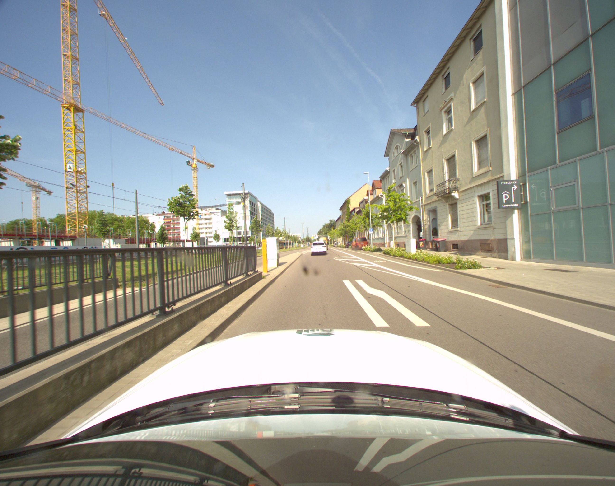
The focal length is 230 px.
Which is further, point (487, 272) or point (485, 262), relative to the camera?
point (485, 262)

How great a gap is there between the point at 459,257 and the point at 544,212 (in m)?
5.16

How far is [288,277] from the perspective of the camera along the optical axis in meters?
10.4

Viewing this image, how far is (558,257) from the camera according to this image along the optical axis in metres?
10.8

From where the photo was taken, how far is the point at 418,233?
2667cm

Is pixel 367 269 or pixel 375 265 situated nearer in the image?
pixel 367 269

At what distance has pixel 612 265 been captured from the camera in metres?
8.76

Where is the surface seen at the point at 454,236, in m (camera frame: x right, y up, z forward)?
(11.42, 0.39, 18.36)

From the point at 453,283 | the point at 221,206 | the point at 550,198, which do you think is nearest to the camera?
the point at 453,283

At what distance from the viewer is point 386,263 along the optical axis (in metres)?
15.3

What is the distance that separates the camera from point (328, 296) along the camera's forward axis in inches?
263

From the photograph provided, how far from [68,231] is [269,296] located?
2361 inches

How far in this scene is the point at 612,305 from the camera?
5089 mm

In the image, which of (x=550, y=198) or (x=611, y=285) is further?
(x=550, y=198)

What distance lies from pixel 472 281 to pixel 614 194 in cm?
621

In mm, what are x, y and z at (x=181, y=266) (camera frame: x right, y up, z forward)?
(-2280, -436, 4036)

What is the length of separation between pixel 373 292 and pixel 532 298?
4.04 meters

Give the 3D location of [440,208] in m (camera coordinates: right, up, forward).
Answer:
(11.33, 2.82, 20.17)

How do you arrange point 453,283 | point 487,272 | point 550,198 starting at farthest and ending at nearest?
point 550,198 > point 487,272 > point 453,283

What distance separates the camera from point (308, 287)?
8.17 m

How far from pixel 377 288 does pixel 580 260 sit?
9623mm

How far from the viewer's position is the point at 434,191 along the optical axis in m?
21.0

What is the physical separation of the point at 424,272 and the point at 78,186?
213ft
